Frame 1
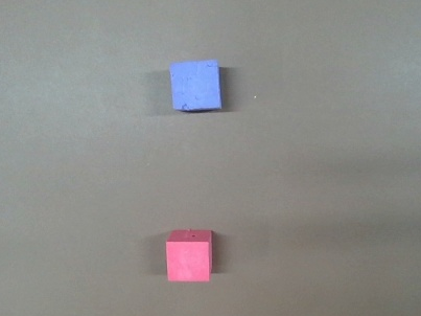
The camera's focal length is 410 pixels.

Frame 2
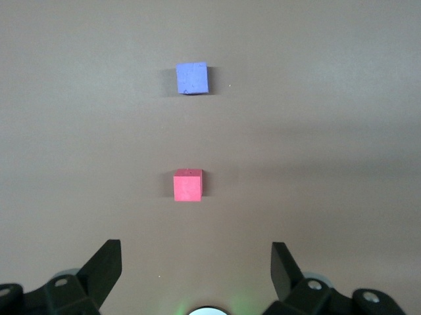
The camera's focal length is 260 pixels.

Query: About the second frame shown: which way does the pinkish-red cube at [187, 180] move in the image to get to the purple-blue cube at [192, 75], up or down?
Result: up
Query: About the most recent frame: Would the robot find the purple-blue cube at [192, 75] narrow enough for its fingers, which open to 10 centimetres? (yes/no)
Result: yes
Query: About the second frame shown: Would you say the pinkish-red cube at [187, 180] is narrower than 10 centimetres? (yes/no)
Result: yes
